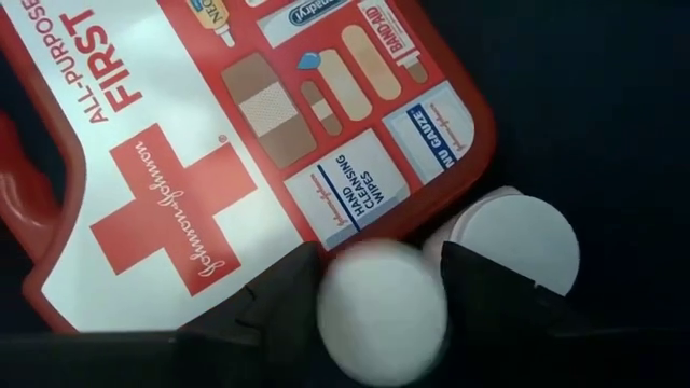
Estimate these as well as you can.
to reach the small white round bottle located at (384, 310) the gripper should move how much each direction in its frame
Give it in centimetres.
Left: 0 centimeters, down: 1 centimeter, back: 2 centimeters.
